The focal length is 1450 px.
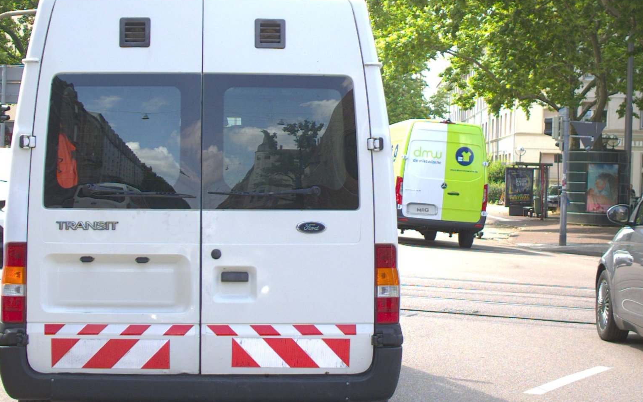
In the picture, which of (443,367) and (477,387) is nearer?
(477,387)

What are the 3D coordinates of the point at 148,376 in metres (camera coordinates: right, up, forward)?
(-0.80, -0.81, 6.70)

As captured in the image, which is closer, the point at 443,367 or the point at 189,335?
the point at 189,335

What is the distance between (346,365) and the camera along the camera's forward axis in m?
6.76

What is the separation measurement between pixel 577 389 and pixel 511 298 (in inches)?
258

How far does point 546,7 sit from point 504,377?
143ft

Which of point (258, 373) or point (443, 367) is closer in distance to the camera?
point (258, 373)

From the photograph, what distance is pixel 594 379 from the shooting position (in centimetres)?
1040

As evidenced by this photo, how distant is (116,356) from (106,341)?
0.28 ft

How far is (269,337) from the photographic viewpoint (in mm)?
6755

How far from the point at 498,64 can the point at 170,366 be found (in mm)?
56443

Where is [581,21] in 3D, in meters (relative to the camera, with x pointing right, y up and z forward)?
(9.77, 6.72, 54.73)

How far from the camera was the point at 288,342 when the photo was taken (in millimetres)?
6773

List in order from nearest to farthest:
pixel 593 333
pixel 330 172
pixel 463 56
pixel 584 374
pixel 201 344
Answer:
pixel 201 344, pixel 330 172, pixel 584 374, pixel 593 333, pixel 463 56

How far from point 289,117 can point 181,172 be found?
2.54 feet

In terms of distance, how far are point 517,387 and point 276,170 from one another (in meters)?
2.28

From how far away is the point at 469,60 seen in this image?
64676 mm

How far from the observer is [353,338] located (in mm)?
6788

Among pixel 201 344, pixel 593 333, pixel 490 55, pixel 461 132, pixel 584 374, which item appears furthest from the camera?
pixel 490 55

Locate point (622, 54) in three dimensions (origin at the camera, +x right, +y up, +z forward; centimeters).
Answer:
(1318, 638, 6380)

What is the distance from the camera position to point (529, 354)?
11.6 m

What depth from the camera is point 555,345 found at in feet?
40.0

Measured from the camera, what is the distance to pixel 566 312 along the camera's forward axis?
15043 mm
